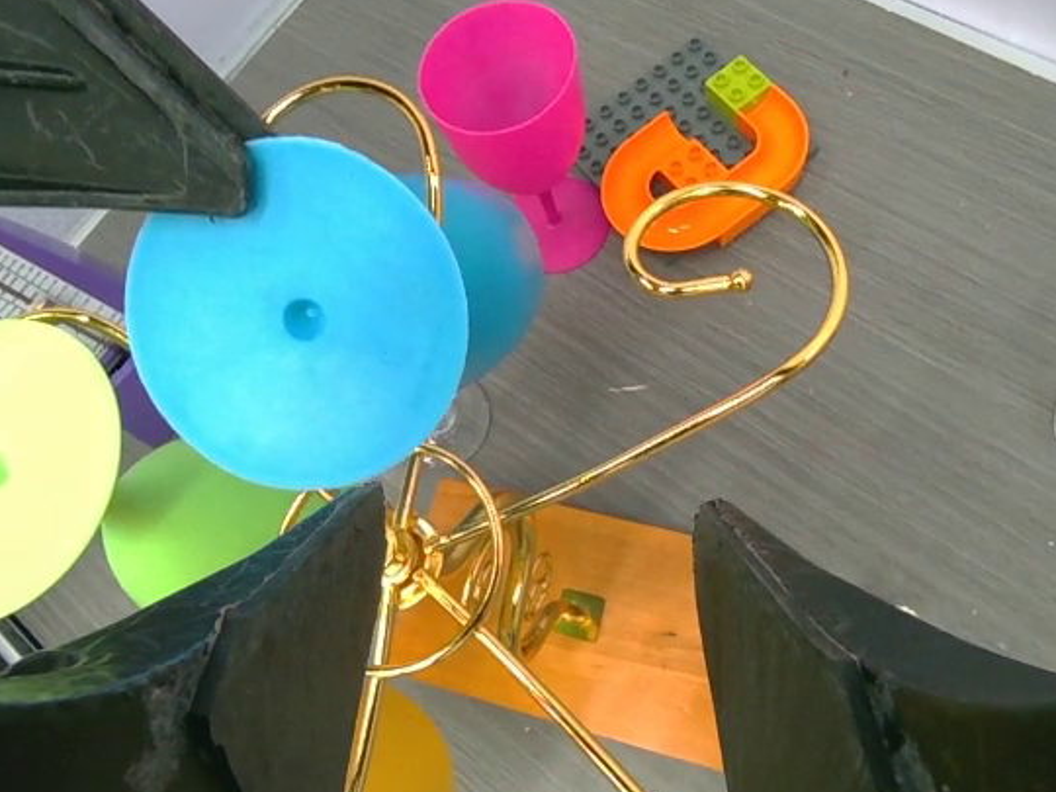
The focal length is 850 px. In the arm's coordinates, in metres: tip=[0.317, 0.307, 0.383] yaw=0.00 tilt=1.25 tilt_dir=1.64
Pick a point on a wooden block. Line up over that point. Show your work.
Wooden block: pixel (626, 679)
Spot straight below the gripper: (666, 663)
Gap right in the picture: about -0.022 m
Gap up in the picture: about -0.008 m
Picture right, in the arm's axes = (cos(yaw), sin(yaw)) = (cos(0.00), sin(0.00)) = (1.000, 0.000)
Picture up, in the arm's axes = (-sin(yaw), cos(yaw)) = (0.000, 1.000)
Move = gap right * picture right + gap up * picture up = -0.022 * (1.000, 0.000) + (-0.008) * (0.000, 1.000) = (-0.022, -0.008) m
Goal = tip + move = (0.317, 0.307) + (-0.022, -0.008) = (0.295, 0.299) m
Length of the move = sqrt((-0.022)^2 + (-0.008)^2) = 0.023 m
Lined up to begin with (within 0.02 m)? 0.023 >= 0.02, so no
